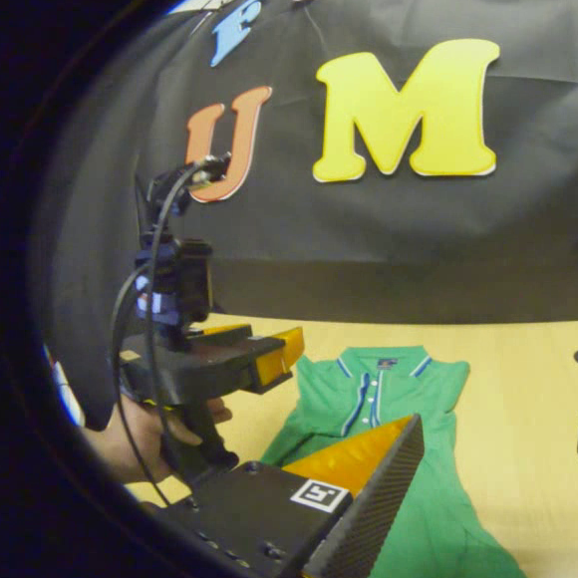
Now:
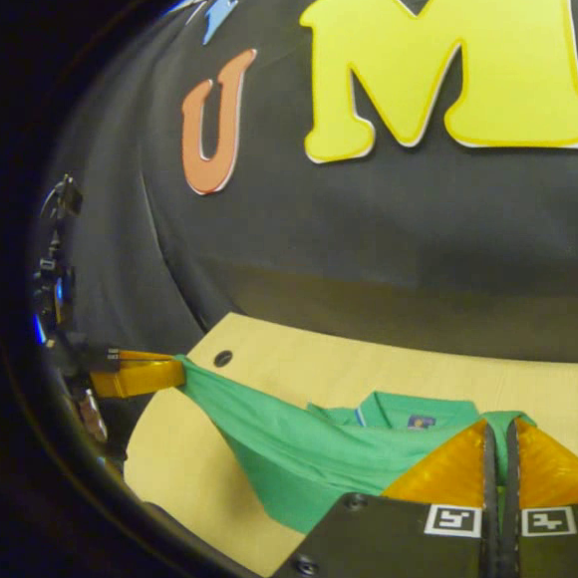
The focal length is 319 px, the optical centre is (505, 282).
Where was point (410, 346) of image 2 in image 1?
[371, 318]
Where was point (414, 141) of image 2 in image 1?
[390, 171]
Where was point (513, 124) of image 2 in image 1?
[447, 162]
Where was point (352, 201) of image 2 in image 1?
[345, 207]
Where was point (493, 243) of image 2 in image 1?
[434, 230]
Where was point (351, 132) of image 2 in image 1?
[349, 163]
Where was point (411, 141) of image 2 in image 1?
[388, 171]
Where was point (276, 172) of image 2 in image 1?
[281, 186]
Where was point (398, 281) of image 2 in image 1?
[371, 260]
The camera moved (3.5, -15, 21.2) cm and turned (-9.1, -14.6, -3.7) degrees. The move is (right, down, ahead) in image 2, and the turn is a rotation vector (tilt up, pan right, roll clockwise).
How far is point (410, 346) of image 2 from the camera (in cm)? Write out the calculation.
Same point in image 1: (371, 318)
Lens distortion: too large to triangulate
Depth ~ 49.1 cm
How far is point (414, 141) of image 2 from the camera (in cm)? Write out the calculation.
Same point in image 1: (390, 171)
Lens distortion: too large to triangulate
Depth ~ 28.2 cm
